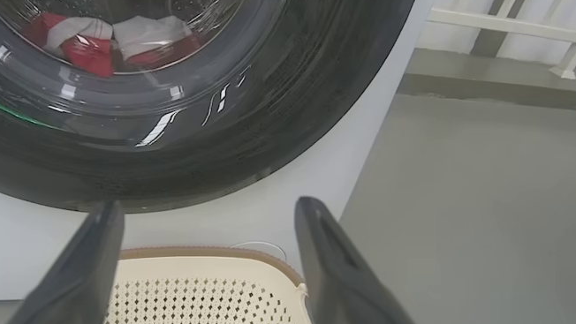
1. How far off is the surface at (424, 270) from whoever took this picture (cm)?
From the viewpoint of this photo, the surface at (424, 270) is 80.6cm away.
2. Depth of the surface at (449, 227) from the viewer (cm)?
The range from the camera to the surface at (449, 227) is 92.3cm.
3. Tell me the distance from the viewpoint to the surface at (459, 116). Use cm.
From the viewpoint of this photo, the surface at (459, 116) is 135.2cm away.
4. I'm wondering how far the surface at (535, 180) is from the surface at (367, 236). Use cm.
The segment joining the surface at (367, 236) and the surface at (535, 180) has a length of 54.4cm.
